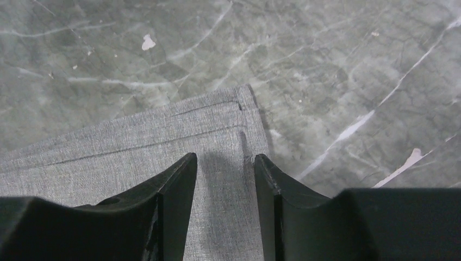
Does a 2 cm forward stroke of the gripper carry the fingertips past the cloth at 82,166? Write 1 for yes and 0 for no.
1
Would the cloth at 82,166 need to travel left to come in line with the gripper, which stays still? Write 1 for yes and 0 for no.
0
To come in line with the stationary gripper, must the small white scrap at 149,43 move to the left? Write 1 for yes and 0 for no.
0
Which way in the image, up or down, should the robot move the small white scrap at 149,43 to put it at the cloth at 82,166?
down
